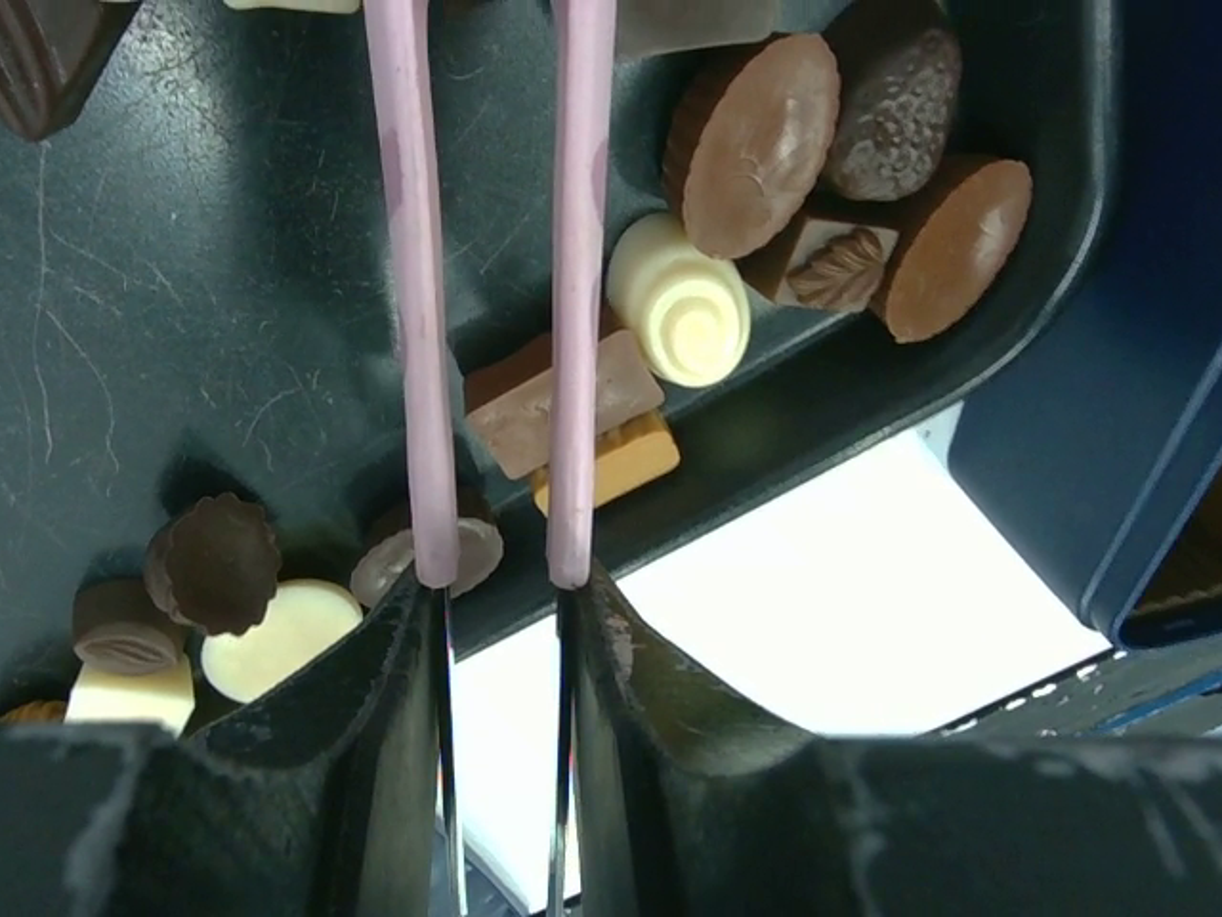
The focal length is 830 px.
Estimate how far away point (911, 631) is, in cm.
27.8
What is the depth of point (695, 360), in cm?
16.4
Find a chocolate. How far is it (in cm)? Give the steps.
Position in the image: (214, 553)
Endpoints: (191, 623), (238, 500)
Apparent size = √((238 − 191)² + (623 − 500)²) = 132 px
Real size ≈ 2.7 cm
Distance from the camera = focal length × real size / apparent size = 830 × 2.7 / 132 = 17.0 cm
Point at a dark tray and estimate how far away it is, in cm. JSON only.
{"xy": [46, 339], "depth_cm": 14.9}
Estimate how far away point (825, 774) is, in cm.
3.5
